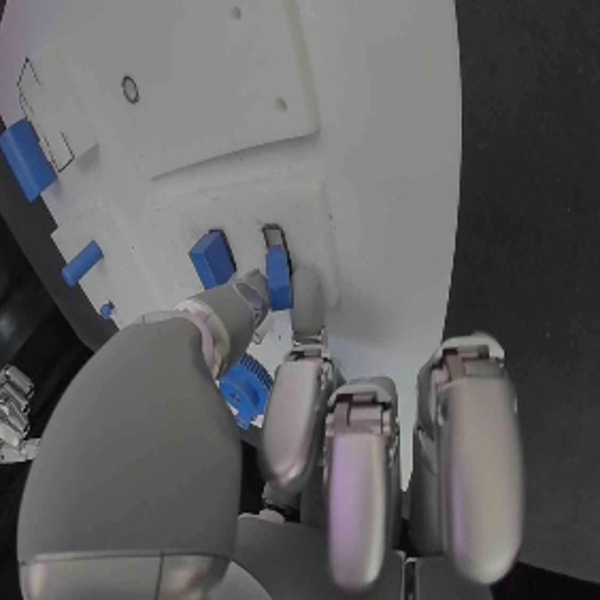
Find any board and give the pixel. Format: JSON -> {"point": [313, 32]}
